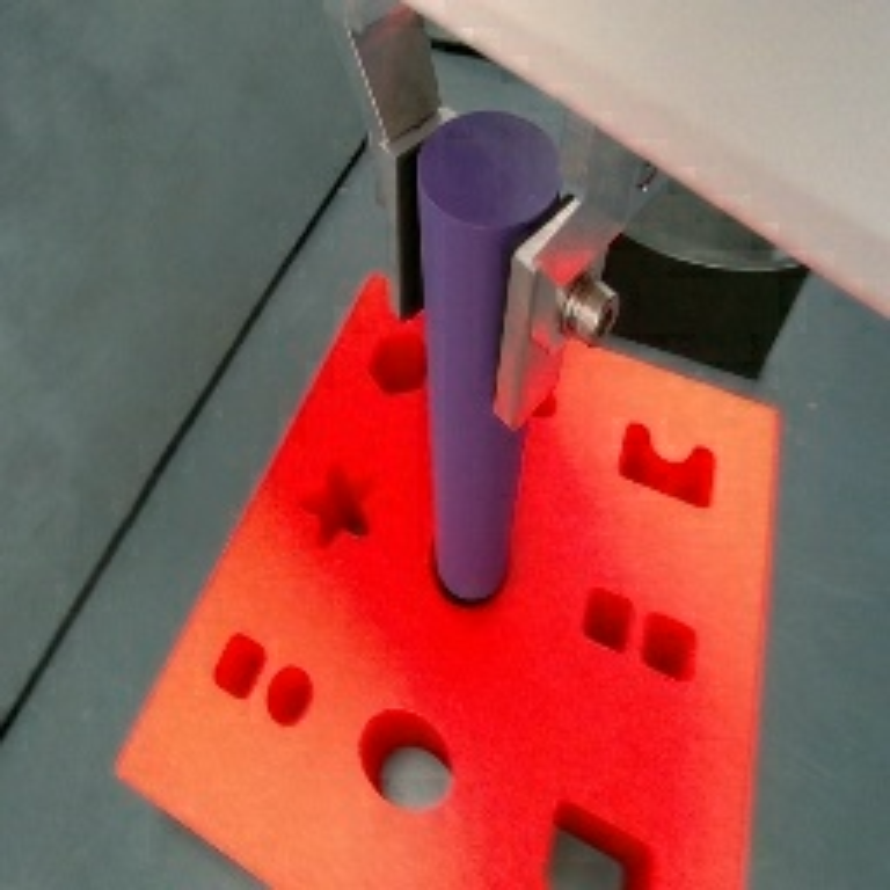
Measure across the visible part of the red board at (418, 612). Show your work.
Physical size ≈ 23.1 cm
Endpoints: (227, 551), (757, 720)
Size in the image = √((757 − 227)² + (720 − 551)²) = 556 px
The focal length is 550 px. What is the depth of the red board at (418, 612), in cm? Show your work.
Depth = focal length × physical size / size in the image = 550 × 23.1 / 556 = 22.9 cm
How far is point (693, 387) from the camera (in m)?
0.277
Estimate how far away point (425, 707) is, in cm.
21.9
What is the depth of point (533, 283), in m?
0.113
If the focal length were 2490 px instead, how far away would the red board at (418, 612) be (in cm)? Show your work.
Depth = focal length × physical size / size in the image = 2490 × 23.1 / 556 = 103.5 cm
